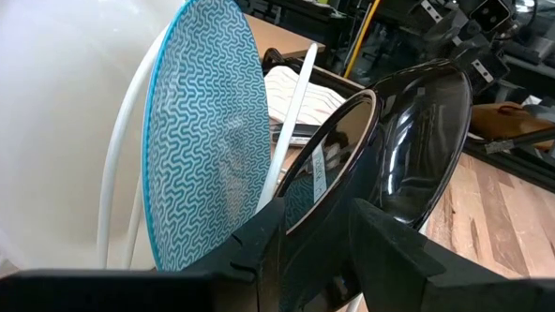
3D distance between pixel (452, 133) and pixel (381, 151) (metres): 0.03
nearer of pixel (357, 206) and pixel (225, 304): pixel (225, 304)
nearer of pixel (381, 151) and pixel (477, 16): pixel (381, 151)
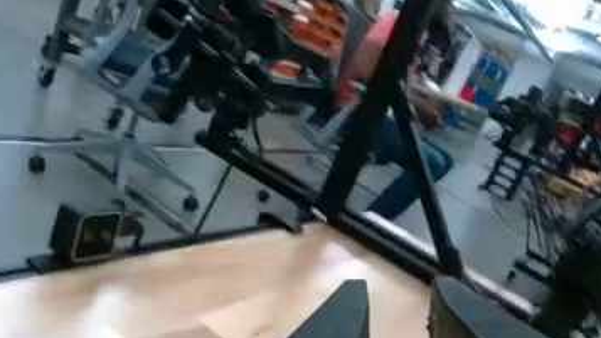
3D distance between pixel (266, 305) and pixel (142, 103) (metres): 1.71
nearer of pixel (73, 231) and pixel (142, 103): pixel (73, 231)
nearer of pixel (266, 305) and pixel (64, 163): pixel (266, 305)
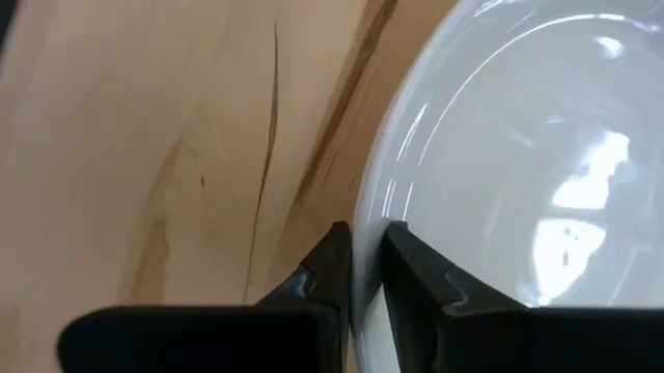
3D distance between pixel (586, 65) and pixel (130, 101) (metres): 0.16
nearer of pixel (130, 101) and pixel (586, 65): pixel (130, 101)
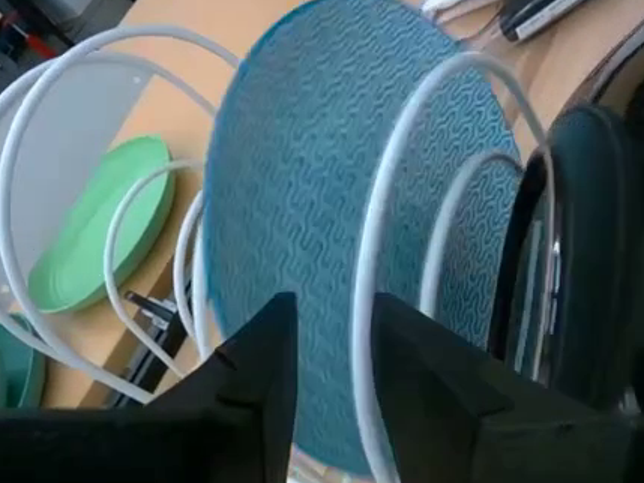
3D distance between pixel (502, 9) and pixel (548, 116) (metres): 0.10
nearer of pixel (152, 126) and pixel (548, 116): pixel (548, 116)
